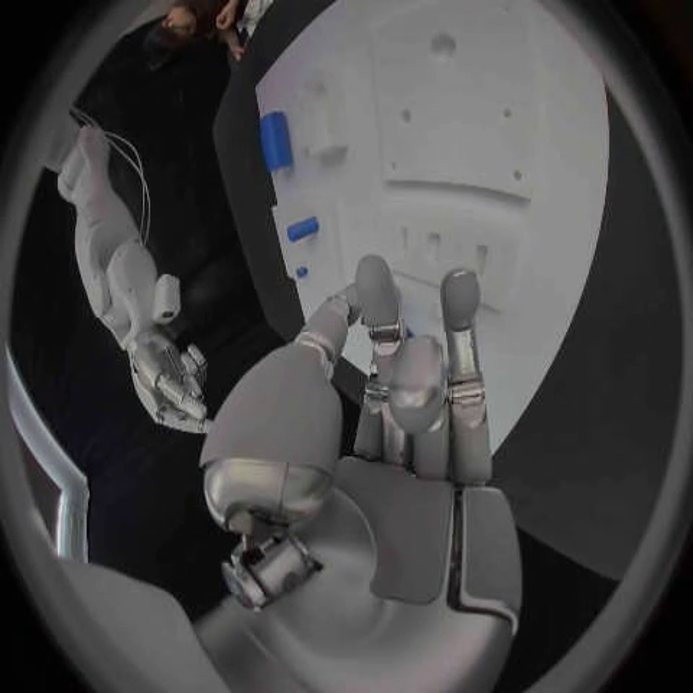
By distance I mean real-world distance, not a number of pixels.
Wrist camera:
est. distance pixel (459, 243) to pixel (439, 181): 36 mm
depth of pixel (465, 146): 82 mm
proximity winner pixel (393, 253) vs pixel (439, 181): pixel (439, 181)
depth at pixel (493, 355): 135 mm
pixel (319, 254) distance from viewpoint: 225 mm
